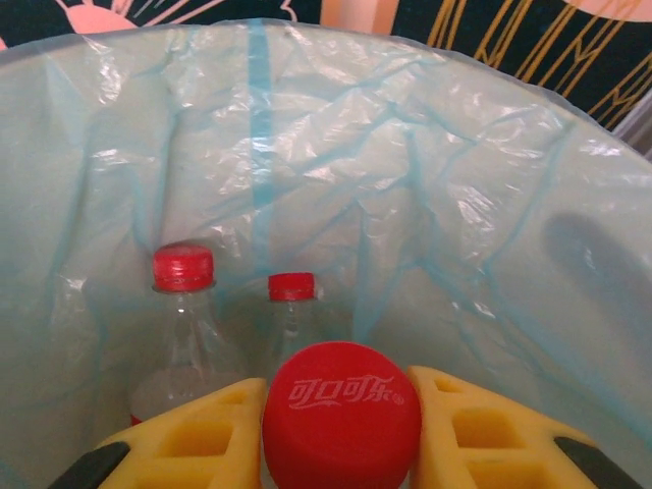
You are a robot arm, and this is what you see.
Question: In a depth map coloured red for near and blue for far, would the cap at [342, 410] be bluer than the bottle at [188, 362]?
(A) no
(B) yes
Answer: A

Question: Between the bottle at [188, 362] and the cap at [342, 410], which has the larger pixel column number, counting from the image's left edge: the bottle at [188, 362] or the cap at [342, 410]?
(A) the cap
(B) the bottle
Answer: A

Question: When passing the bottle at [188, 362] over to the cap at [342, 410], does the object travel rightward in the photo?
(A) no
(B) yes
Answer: B

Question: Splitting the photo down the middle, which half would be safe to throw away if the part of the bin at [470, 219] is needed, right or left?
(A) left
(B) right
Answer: A

